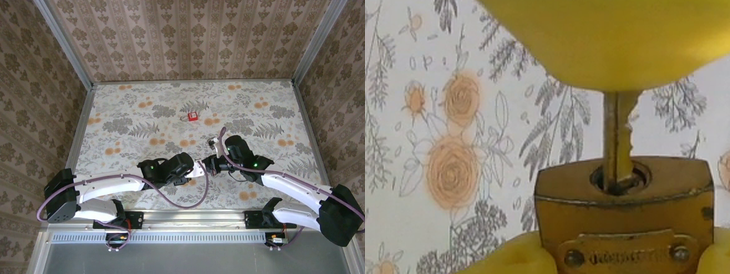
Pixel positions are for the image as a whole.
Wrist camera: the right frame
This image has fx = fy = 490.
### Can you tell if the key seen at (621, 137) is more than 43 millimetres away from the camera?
Yes

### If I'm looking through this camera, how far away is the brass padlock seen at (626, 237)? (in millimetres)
~79 millimetres

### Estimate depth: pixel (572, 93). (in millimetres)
~242 millimetres

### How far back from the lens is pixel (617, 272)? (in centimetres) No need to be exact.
~8 centimetres

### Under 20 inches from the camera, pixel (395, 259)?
Yes

